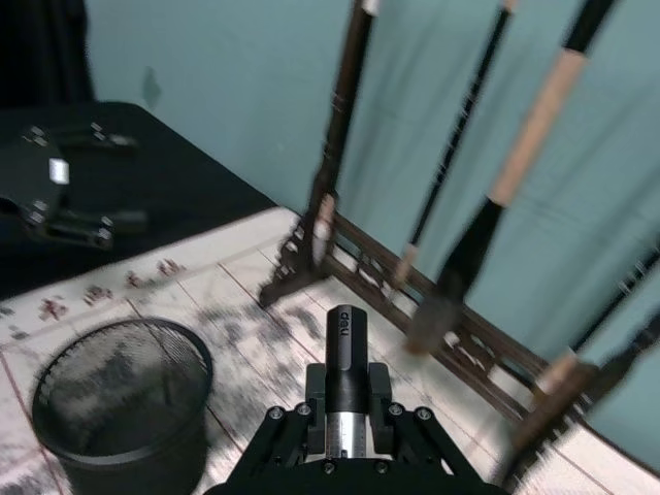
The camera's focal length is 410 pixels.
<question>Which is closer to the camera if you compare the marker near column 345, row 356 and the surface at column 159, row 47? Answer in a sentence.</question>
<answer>It's the marker near column 345, row 356.</answer>
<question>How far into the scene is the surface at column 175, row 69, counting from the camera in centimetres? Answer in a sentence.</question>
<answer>It's 65 cm away.</answer>
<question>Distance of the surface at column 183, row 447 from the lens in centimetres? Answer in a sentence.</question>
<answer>I'd say 22 cm.</answer>
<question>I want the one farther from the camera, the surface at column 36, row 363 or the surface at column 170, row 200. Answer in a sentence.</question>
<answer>That would be the surface at column 170, row 200.</answer>
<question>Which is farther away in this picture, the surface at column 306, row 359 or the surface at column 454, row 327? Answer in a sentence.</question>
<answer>It would be the surface at column 306, row 359.</answer>
